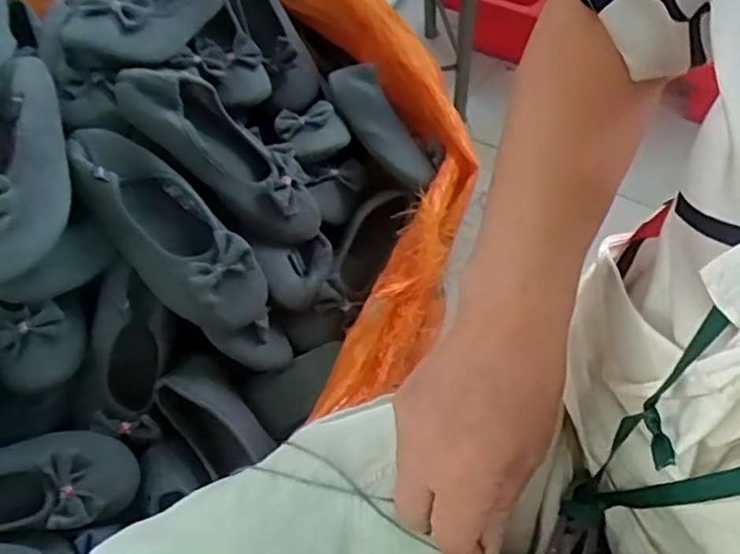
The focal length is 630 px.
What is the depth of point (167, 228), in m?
0.60
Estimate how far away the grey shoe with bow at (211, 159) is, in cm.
66.8
